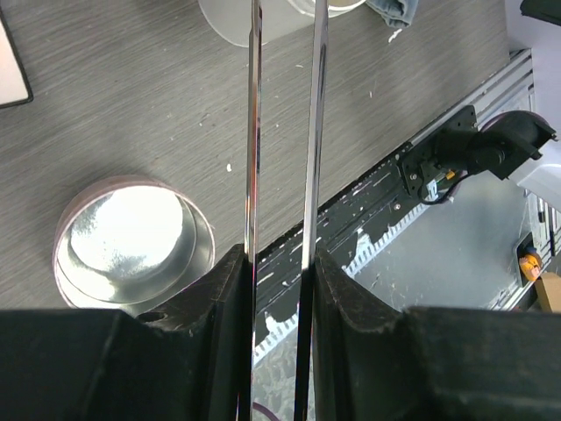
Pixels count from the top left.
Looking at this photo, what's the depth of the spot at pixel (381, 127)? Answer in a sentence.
The distance from the camera to the spot at pixel (381, 127) is 50.7cm.
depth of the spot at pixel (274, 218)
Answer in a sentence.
Looking through the camera, the spot at pixel (274, 218) is about 44.3cm away.
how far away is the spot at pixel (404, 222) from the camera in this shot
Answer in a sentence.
The photo places the spot at pixel (404, 222) at a depth of 57.5cm.
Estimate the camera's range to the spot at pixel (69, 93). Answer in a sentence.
The spot at pixel (69, 93) sits 30.2cm from the camera.
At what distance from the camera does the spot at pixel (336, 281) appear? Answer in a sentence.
The photo places the spot at pixel (336, 281) at a depth of 10.1cm.
